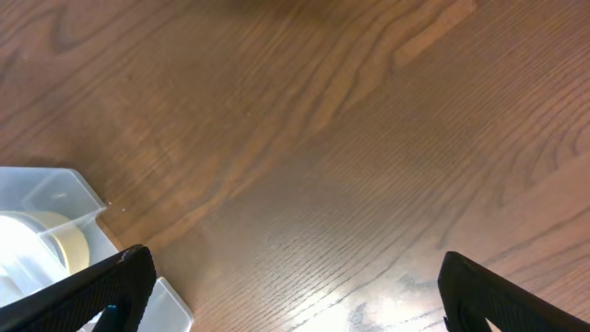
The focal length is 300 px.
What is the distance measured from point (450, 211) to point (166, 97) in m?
0.33

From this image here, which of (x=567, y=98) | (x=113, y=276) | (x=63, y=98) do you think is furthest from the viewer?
(x=63, y=98)

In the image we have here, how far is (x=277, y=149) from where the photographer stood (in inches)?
12.71

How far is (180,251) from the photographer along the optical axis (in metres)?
0.34

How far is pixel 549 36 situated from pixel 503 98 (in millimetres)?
72

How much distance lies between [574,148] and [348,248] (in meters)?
0.25

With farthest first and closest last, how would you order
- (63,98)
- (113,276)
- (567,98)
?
(63,98), (567,98), (113,276)

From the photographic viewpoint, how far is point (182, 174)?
0.33m

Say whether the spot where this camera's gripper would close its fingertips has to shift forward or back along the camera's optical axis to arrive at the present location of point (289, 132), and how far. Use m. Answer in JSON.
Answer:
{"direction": "forward", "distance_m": 0.226}

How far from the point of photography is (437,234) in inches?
12.41

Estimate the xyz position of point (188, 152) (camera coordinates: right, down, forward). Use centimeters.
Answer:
(-11.5, -1.3, 33.1)

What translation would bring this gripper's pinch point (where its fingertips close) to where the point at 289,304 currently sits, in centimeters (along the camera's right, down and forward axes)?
(-0.3, 12.2, 23.9)

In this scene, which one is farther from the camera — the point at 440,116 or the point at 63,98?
the point at 63,98

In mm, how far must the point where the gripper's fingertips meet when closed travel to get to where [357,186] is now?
235

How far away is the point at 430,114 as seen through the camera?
0.31 meters

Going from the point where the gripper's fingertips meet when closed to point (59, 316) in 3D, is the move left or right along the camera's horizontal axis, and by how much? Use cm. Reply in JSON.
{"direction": "left", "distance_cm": 4.7}

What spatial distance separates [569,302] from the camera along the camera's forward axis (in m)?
0.31

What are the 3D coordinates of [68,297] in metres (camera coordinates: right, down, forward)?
(-0.047, 0.028, 0.062)

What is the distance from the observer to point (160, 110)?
0.33m

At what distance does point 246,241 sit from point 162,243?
9.8 centimetres

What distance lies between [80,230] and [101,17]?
23.8 centimetres

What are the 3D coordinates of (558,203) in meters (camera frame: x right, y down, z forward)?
(0.272, 0.039, 0.303)

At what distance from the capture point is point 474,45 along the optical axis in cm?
29.9

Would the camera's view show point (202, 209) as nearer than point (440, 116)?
No

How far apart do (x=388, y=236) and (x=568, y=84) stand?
0.23 m

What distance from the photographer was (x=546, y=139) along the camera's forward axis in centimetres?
30.0

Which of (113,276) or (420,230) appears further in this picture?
(420,230)
